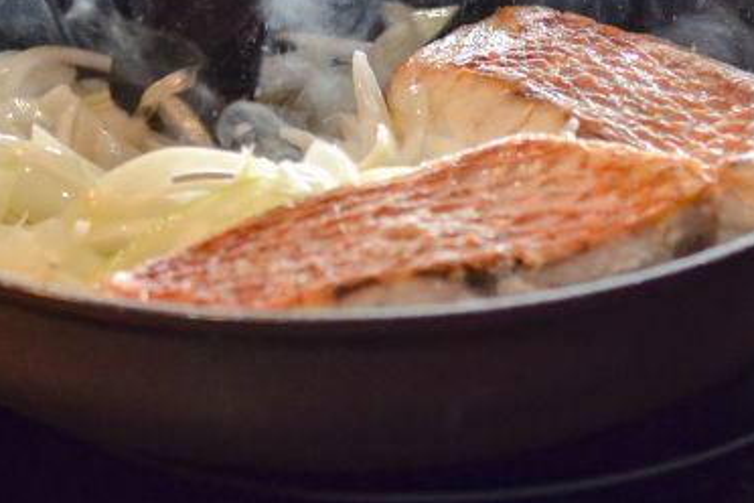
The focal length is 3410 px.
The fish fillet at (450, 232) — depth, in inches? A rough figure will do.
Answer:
32
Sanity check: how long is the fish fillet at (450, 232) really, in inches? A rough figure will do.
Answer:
6
